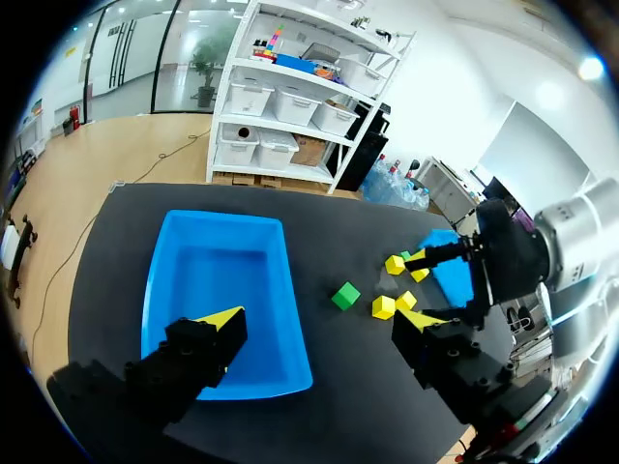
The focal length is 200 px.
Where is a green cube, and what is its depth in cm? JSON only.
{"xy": [346, 295], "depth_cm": 30.5}
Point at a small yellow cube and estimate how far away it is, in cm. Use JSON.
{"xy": [394, 265], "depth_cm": 40.8}
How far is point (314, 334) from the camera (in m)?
0.271
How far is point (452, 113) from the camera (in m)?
1.854
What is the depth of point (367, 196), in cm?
200.9
